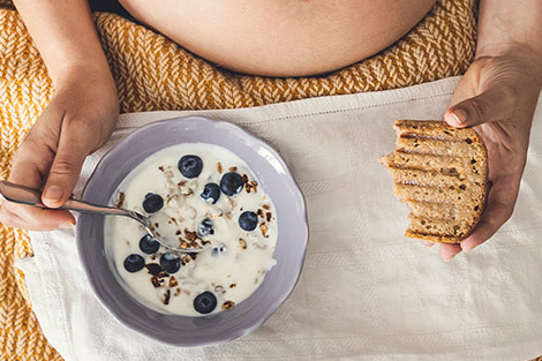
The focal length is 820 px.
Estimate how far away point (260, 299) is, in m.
0.823
